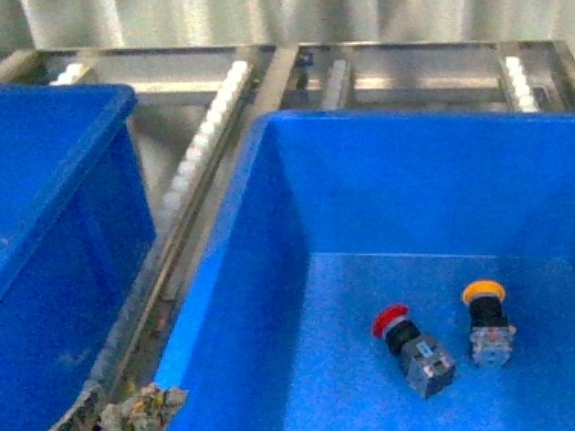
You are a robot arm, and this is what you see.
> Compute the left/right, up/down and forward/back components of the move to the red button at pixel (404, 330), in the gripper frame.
Right 18 mm / down 247 mm / forward 369 mm.
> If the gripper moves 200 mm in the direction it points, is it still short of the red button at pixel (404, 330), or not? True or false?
True.
